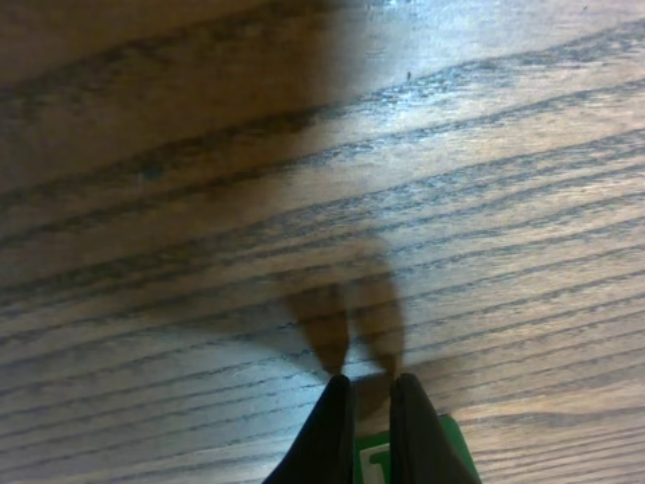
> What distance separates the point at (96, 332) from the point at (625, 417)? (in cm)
14.5
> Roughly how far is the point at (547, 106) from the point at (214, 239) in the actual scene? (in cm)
6.3
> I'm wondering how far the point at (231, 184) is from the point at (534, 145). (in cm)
5.4
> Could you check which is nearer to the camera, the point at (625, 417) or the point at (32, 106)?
point at (32, 106)
